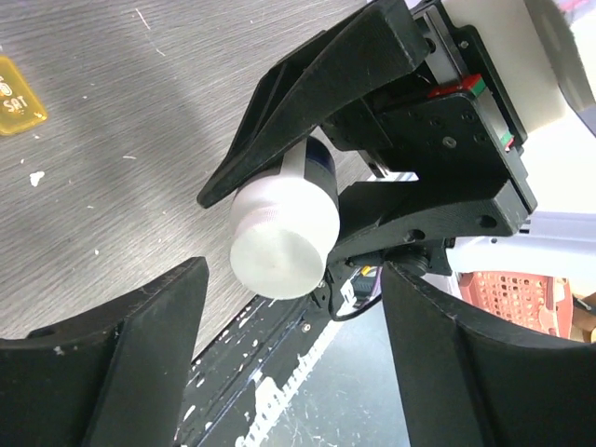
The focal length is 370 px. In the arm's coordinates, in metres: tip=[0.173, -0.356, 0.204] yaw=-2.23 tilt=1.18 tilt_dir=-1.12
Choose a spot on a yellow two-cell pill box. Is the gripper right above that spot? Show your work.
Yellow two-cell pill box: at (23, 112)
Where the gripper would land: (292, 266)
Offset right in the image: about -0.066 m
Offset up in the image: about 0.089 m
Image right, in the arm's axes = (cos(yaw), sin(yaw)) = (cos(-2.23), sin(-2.23)) = (-0.612, -0.790)
Image up, in the arm's axes = (-sin(yaw), cos(yaw)) = (0.790, -0.612)
Move = offset right * image right + offset up * image up = -0.066 * (-0.612, -0.790) + 0.089 * (0.790, -0.612) = (0.111, -0.002) m
Goal = tip + move = (0.173, -0.356) + (0.111, -0.002) = (0.284, -0.358) m
Length of the move = sqrt(0.111^2 + (-0.002)^2) = 0.111 m
Lined up (within 0.02 m)? 0.111 >= 0.02, so no
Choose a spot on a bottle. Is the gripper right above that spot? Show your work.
Bottle: at (284, 214)
Where the gripper would land: (292, 266)
Offset right in the image: about -0.010 m
Offset up in the image: about 0.020 m
Image right, in the arm's axes = (cos(yaw), sin(yaw)) = (cos(-2.23), sin(-2.23)) = (-0.612, -0.790)
Image up, in the arm's axes = (-sin(yaw), cos(yaw)) = (0.790, -0.612)
Move = offset right * image right + offset up * image up = -0.010 * (-0.612, -0.790) + 0.020 * (0.790, -0.612) = (0.022, -0.004) m
Goal = tip + move = (0.173, -0.356) + (0.022, -0.004) = (0.195, -0.360) m
Length of the move = sqrt(0.022^2 + (-0.004)^2) = 0.022 m
Lined up (within 0.02 m)? 0.022 >= 0.02, so no
